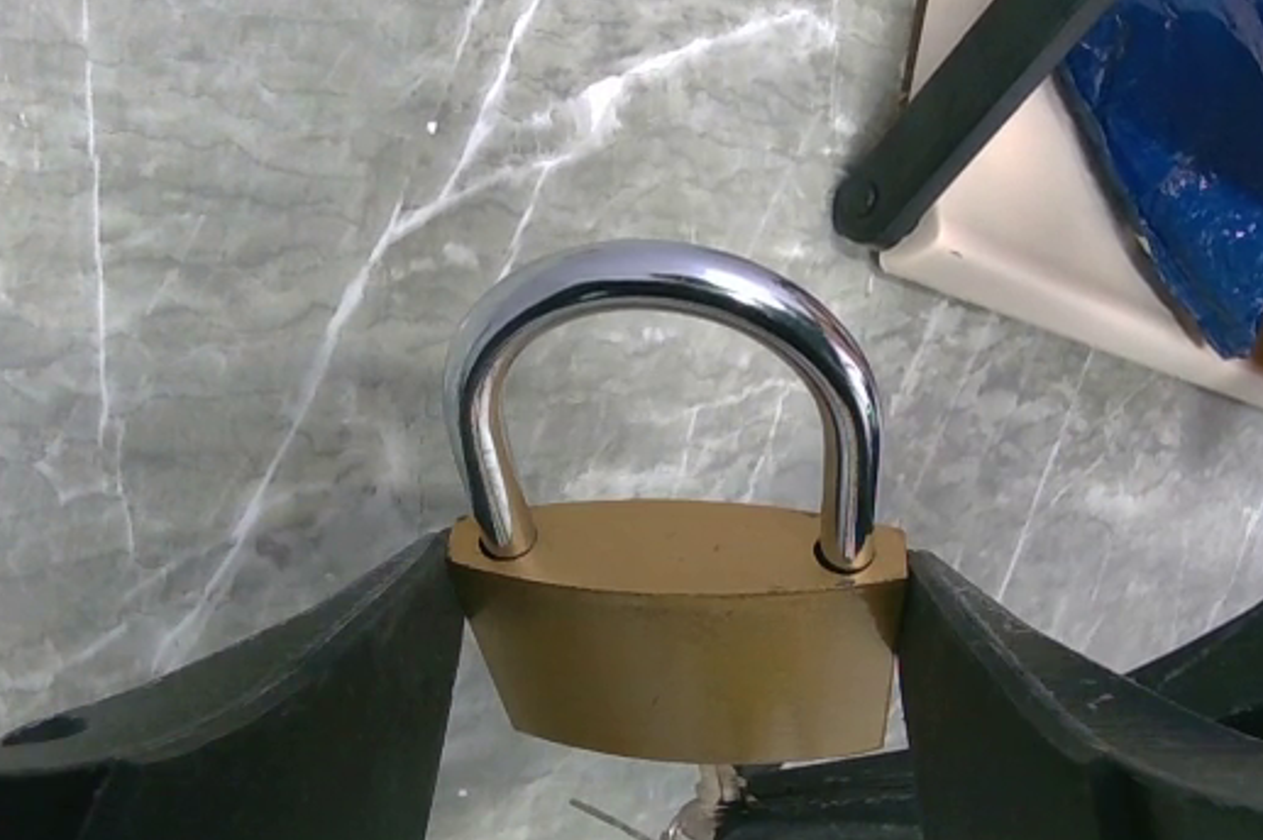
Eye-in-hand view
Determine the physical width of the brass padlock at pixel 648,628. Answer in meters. About 0.054 meters
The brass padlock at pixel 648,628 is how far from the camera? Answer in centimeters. About 12.9 centimeters
